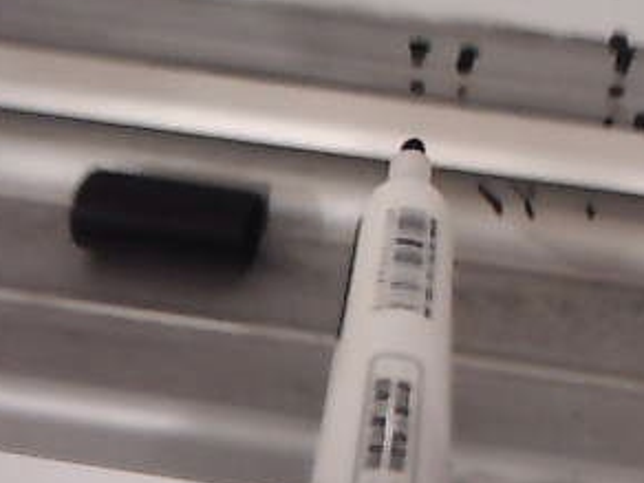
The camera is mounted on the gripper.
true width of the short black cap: 0.7 inches
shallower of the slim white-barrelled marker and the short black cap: the slim white-barrelled marker
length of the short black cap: 1.4 inches
